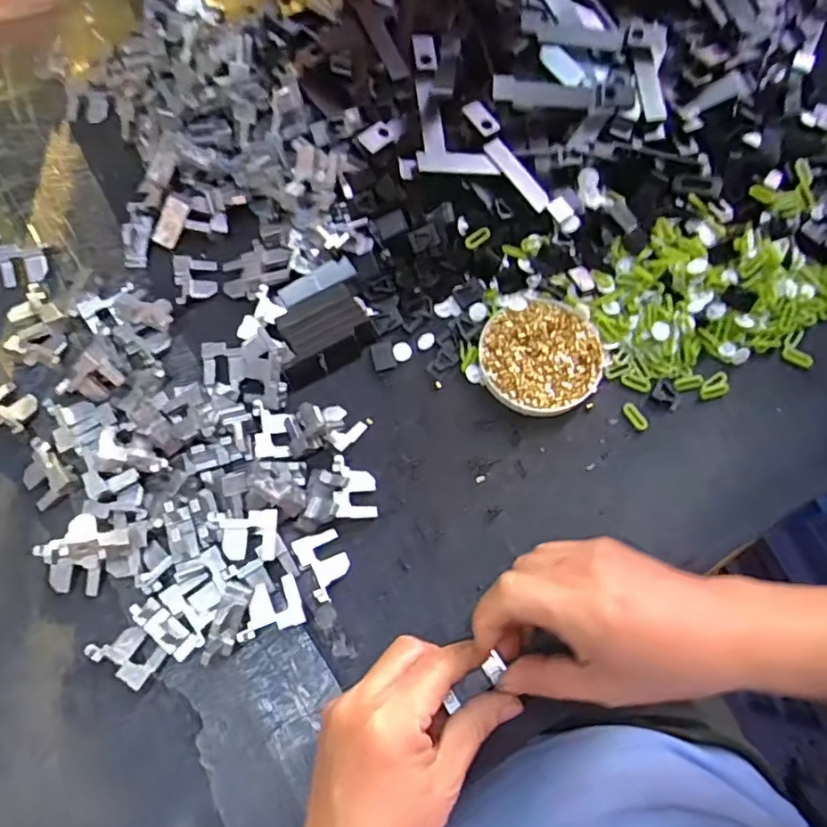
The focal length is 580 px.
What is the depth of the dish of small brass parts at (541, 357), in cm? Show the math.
Opposite edges: (478, 357), (605, 357)
True size ~ 8.0 cm
Size in the image = 605 - 478 = 127 px
Distance from the camera = focal length * true size / size in the image = 580 * 8.0 / 127 = 36.5 cm
